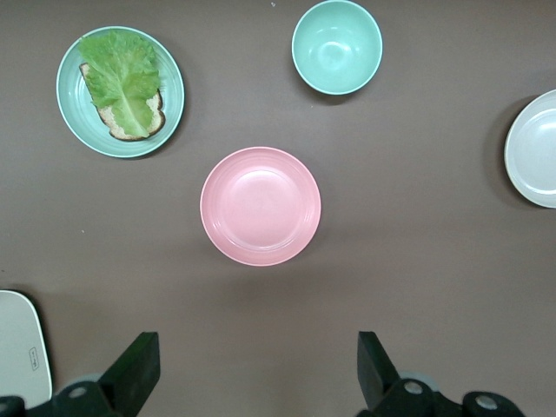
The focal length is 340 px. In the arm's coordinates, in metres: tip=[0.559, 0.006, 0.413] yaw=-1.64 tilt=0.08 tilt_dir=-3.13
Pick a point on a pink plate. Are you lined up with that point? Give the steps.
Pink plate: pixel (259, 195)
Where the gripper would land: (273, 208)
Gap right in the picture ≈ -0.024 m
Gap up in the picture ≈ 0.023 m
Picture right, in the arm's axes = (cos(yaw), sin(yaw)) = (cos(-1.64), sin(-1.64)) = (-0.069, -0.998)
Picture up, in the arm's axes = (-sin(yaw), cos(yaw)) = (0.998, -0.069)
Move = gap right * picture right + gap up * picture up = -0.024 * (-0.069, -0.998) + 0.023 * (0.998, -0.069) = (0.025, 0.022) m
Goal = tip + move = (0.559, 0.006) + (0.025, 0.022) = (0.584, 0.028) m
Length of the move = sqrt(0.025^2 + 0.022^2) = 0.033 m
Lined up (within 0.02 m)? 0.033 >= 0.02, so no
